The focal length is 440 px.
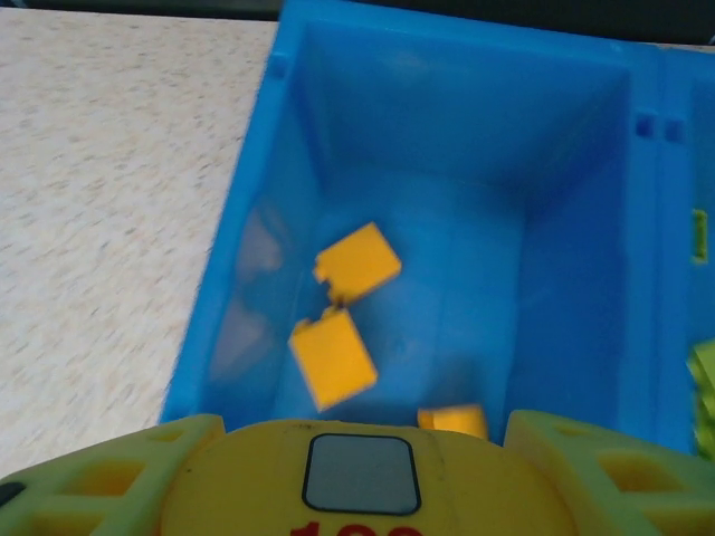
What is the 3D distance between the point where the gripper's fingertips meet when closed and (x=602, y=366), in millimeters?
104

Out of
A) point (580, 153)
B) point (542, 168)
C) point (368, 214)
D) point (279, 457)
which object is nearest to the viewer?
point (279, 457)

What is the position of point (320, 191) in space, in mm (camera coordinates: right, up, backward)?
(-23, 48, -259)

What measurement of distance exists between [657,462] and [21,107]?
1.298 feet

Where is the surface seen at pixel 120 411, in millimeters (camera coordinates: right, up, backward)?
(-137, -79, -248)

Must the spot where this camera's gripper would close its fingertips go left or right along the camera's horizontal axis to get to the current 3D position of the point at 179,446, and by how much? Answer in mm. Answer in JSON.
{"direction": "left", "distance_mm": 32}

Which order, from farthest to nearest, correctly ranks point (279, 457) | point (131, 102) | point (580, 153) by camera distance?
point (131, 102) → point (580, 153) → point (279, 457)

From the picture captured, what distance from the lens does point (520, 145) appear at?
0.22m

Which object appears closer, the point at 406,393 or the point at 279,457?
the point at 279,457

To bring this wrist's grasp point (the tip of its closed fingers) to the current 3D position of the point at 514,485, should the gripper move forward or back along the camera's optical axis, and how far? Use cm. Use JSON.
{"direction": "back", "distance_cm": 2.7}

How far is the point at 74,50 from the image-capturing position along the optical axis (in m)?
0.32

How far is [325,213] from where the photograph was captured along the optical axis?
272 mm

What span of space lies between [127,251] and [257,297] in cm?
13.7

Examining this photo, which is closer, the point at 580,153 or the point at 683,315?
the point at 683,315

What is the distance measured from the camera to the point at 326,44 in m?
0.19

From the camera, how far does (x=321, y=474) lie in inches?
2.56

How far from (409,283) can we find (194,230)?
13.9 centimetres

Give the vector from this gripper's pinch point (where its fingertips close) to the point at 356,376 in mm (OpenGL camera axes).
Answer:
(-3, -17, -124)

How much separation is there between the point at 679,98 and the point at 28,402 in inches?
14.02

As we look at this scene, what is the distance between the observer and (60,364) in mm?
255

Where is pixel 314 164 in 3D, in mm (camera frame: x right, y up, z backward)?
(-24, 58, -235)

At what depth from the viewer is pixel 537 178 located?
24.7 cm

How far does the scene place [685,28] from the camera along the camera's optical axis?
305mm

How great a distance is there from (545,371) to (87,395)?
24.9cm

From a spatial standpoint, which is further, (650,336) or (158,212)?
(158,212)

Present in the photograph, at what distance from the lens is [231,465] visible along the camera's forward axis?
6.8 cm

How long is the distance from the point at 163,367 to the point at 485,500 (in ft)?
0.77
